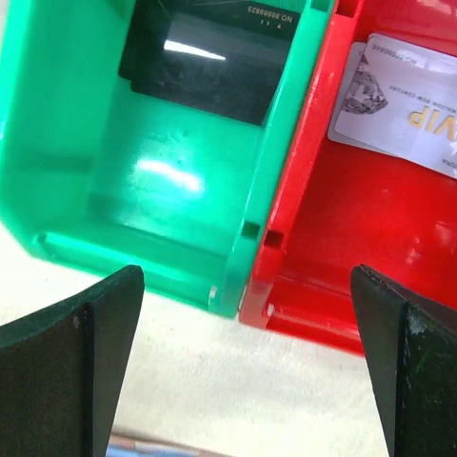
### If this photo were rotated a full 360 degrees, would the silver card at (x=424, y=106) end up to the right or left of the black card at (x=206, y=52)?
right

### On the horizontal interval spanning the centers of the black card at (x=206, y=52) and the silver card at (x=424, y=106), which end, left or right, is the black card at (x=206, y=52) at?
left

